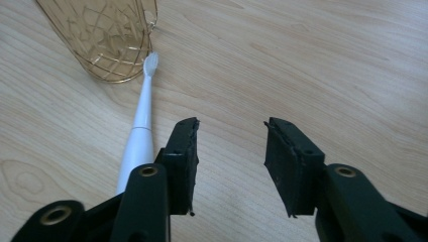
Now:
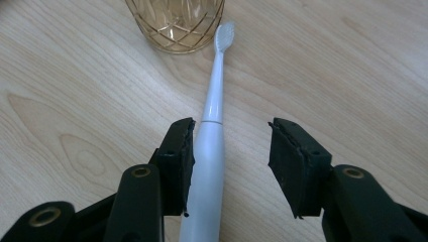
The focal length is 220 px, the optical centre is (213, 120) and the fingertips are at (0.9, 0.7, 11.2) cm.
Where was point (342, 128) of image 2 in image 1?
[259, 124]
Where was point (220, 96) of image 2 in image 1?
[148, 108]
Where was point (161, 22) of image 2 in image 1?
[93, 55]
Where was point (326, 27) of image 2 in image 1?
[238, 51]
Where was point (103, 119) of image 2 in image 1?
[46, 142]
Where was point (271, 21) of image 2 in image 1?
[193, 52]
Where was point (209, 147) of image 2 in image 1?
[137, 149]
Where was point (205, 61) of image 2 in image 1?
[139, 86]
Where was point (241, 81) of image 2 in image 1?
[170, 97]
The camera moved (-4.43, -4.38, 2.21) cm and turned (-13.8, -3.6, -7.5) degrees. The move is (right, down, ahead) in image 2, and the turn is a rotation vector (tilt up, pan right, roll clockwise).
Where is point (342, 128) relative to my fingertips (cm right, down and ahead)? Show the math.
Same point in image 1: (259, 124)
Lens distortion: small
With the camera's turn undone = (259, 124) rotated by (13.8, 3.6, 7.5) degrees = (277, 77)
Disparity in x = 277 - 342 = -65 px
Pixels from centre = 277 - 213 = 64 px
Depth = (focal length × move right - pixels from centre × move ahead) / disparity = (220 × (-4.43) - 64 × 2.21) / (-65) = (-974.6 - 141.44) / (-65) = -1116.04 / (-65) = 17.2 cm
Right of the camera = (x - centre x) × depth / focal length = (342 - 213) × 17.2 / 220 = 10.1 cm
Down from the camera = (y - centre y) × depth / focal length = (128 - 120) × 17.2 / 220 = 0.6 cm
From the fingertips = (right, down, depth) - fingertips = (10.1, 0.6, 17.2) - (0.9, 0.7, 11.2) = (9.2, -0.1, 6.0) cm
Would the fingertips close on that exact spot? no
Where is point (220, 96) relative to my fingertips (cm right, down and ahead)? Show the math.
Same point in image 1: (148, 108)
Lens distortion: small
With the camera's turn undone = (148, 108) rotated by (13.8, 3.6, 7.5) degrees = (166, 46)
Disparity in x = 166 - 220 = -54 px
Pixels from centre = 166 - 213 = -47 px
Depth = (focal length × move right - pixels from centre × move ahead) / disparity = (220 × (-4.43) - (-47) × 2.21) / (-54) = (-974.6 - (-103.87)) / (-54) = -870.73 / (-54) = 16.1 cm
Right of the camera = (x - centre x) × depth / focal length = (220 - 213) × 16.1 / 220 = 0.5 cm
Down from the camera = (y - centre y) × depth / focal length = (96 - 120) × 16.1 / 220 = -1.8 cm
From the fingertips = (right, down, depth) - fingertips = (0.5, -1.8, 16.1) - (0.9, 0.7, 11.2) = (-0.4, -2.5, 4.9) cm
Would the fingertips close on that exact spot? no
